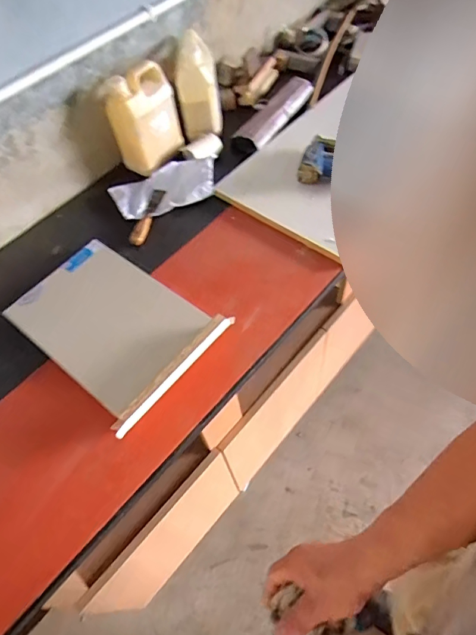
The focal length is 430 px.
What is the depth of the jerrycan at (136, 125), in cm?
99.9
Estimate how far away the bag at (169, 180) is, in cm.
99.4
